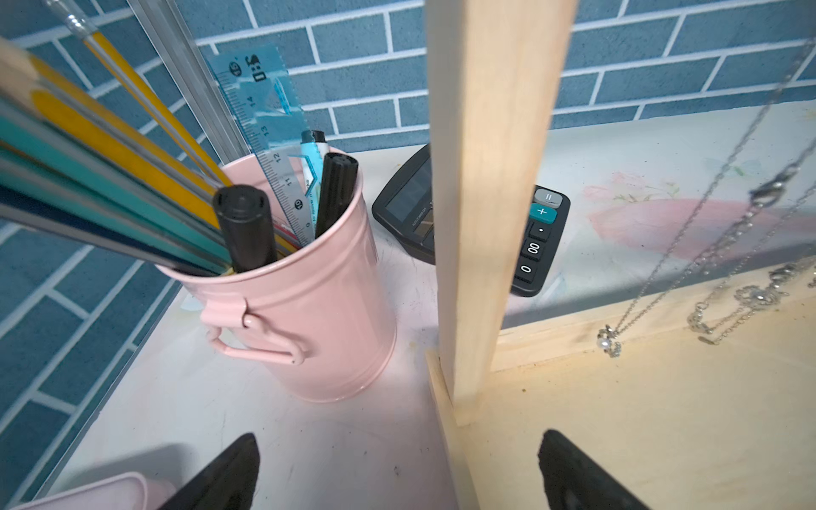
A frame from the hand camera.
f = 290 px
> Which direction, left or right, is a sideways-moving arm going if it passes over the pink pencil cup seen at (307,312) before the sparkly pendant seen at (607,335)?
right
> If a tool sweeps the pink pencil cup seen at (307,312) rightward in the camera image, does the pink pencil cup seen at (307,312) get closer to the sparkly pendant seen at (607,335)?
yes
